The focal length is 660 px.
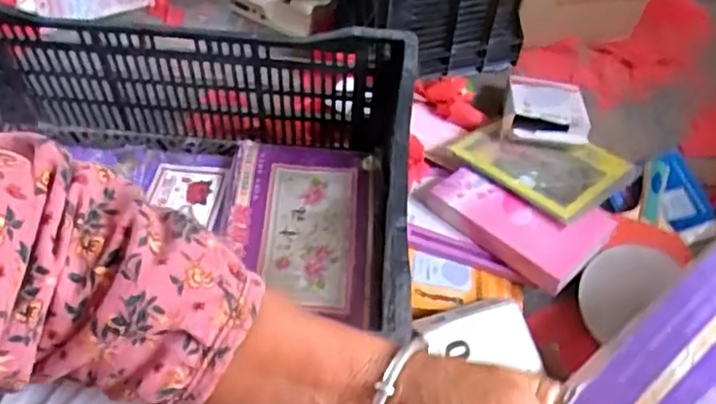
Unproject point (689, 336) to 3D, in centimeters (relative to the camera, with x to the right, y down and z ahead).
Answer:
(13.7, 5.6, 27.4)

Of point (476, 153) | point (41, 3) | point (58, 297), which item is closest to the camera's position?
point (58, 297)

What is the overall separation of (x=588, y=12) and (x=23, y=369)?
1.05m

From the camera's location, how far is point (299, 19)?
112.9 centimetres

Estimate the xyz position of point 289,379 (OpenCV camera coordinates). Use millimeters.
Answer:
(-30, 77, 289)

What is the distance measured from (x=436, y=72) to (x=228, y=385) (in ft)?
2.81

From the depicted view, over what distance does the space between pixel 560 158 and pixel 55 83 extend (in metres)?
0.70

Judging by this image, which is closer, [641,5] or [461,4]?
[461,4]

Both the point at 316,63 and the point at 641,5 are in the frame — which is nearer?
the point at 316,63

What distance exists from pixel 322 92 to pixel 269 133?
11.8cm

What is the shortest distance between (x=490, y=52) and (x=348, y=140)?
312 millimetres

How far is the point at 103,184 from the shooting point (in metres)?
0.32

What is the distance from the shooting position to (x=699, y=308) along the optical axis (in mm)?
281

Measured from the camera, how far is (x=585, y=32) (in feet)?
3.71

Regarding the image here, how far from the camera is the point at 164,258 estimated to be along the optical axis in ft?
0.93

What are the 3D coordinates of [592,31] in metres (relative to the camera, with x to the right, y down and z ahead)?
(0.401, -0.291, 1.135)

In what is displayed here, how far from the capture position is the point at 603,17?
112.1 cm

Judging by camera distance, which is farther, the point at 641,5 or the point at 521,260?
the point at 641,5

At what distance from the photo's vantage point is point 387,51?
2.709ft

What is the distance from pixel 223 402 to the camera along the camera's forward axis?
0.981ft

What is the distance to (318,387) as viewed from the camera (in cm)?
28.8

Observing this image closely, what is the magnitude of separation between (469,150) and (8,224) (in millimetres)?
767

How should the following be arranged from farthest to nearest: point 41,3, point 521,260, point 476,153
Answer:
1. point 41,3
2. point 476,153
3. point 521,260
